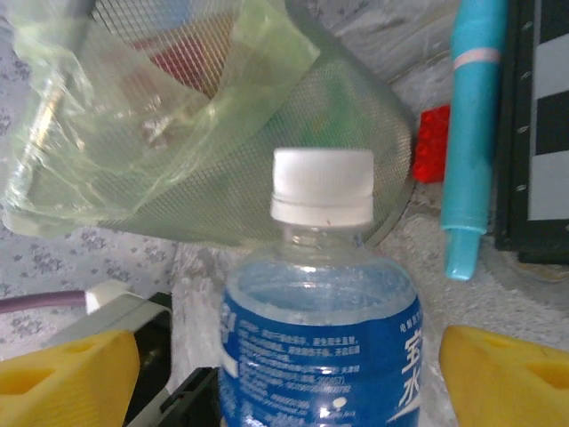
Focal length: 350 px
Question: If this photo were flipped top-to-bottom, would the blue-labelled bottle at pixel (323, 340) be to the left or right of the teal tube?
(1) left (2) right
Answer: 1

Question: Moving a pointer leftward across the image, is the red block at pixel (429, 151) reached after the blue-labelled bottle at pixel (323, 340)?
(1) yes (2) no
Answer: 2

Question: A caption banner slides in from one edge of the photo. From which edge, bottom or top, must it come to cover the teal tube before the red block at pixel (429, 151)?
(1) bottom (2) top
Answer: 2

Question: If the gripper was sweeping leftward in the camera view to line up with the teal tube and stopped now, which describes its error, stopped short or overshot?
(1) overshot (2) stopped short
Answer: 1

